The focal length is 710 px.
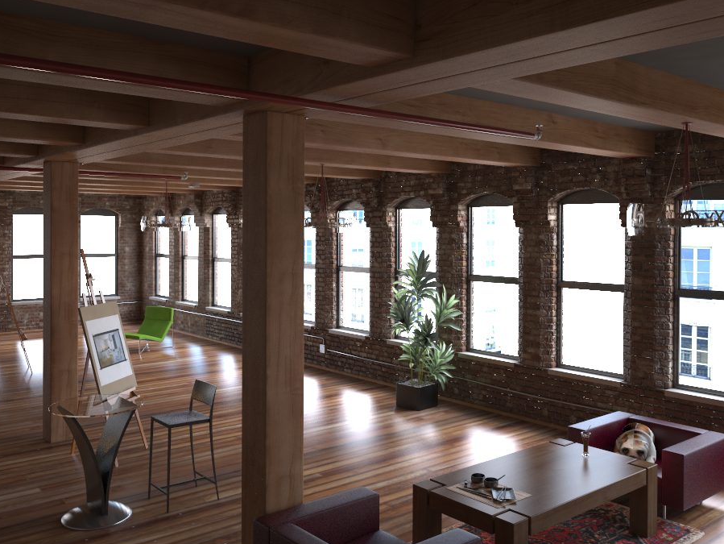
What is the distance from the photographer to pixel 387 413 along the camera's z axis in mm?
9258

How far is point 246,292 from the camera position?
4627 millimetres

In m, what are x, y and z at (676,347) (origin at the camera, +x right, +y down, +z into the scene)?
(3.32, 0.80, 7.51)

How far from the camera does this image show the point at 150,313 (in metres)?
14.5

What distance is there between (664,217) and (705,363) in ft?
10.5

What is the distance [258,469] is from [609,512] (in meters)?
3.12

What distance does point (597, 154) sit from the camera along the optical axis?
7.14 m

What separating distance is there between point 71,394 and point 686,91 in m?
6.87

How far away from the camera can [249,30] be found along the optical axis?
9.06ft

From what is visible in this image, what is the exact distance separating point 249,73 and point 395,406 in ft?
20.3

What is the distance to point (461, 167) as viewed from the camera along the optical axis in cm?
950

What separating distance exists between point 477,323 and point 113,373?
4.69 m

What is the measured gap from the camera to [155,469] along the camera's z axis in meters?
7.12

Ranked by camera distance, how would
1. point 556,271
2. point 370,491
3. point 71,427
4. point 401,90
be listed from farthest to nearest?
point 556,271 > point 71,427 > point 370,491 > point 401,90

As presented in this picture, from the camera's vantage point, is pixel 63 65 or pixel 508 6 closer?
pixel 508 6

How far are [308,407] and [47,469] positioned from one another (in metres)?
3.38

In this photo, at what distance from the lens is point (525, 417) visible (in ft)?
29.2

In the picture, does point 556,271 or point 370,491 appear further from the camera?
point 556,271

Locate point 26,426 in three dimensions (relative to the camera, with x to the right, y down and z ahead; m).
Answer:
(-3.96, 1.82, 8.63)

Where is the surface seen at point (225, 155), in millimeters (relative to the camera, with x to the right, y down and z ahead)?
(-1439, -1229, 7479)

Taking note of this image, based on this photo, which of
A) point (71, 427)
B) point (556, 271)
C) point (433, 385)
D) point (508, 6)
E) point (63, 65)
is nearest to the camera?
point (508, 6)

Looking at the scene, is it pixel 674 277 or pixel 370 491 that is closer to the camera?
pixel 370 491

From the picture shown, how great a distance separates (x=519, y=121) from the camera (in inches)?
234
